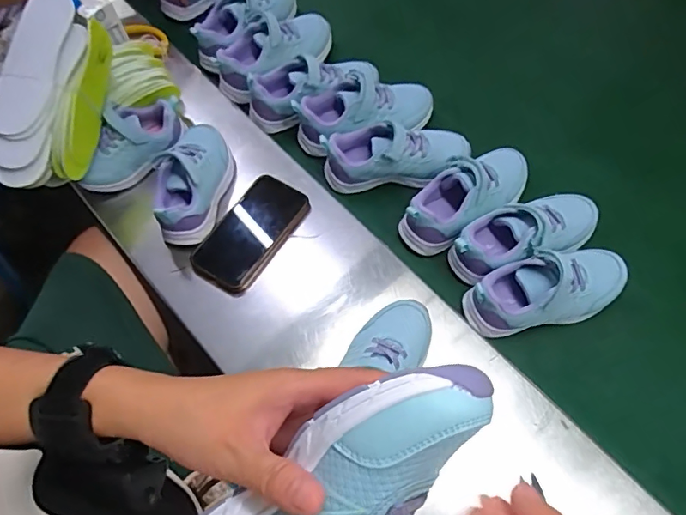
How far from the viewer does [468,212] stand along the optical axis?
59.6cm

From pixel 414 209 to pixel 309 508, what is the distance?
0.413 metres

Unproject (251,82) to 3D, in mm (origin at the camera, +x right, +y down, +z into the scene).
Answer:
(-121, -233, 682)

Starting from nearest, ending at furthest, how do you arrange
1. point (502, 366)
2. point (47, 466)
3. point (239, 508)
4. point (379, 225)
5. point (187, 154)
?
point (239, 508) < point (47, 466) < point (502, 366) < point (187, 154) < point (379, 225)

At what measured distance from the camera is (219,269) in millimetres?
600

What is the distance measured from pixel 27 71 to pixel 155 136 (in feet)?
0.471

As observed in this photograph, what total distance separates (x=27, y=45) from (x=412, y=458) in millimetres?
606

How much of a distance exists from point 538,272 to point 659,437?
224 mm

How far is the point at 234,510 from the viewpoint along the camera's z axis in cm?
25.2

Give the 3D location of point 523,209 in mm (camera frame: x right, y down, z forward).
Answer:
(209, -56, 576)

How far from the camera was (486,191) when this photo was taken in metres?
0.607

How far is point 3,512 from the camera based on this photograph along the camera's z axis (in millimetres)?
232

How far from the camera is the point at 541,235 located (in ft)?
1.814

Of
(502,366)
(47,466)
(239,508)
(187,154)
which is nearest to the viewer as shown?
(239,508)

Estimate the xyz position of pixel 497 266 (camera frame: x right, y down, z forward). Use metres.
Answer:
(0.177, 0.011, 0.567)

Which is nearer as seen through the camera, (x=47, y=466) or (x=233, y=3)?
(x=47, y=466)

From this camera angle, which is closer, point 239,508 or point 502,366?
point 239,508

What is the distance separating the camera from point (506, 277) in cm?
58.6

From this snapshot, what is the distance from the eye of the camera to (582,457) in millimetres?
489

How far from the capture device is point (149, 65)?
2.231 ft

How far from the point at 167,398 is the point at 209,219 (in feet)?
1.241

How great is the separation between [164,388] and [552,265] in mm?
438

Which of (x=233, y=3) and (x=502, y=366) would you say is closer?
(x=502, y=366)
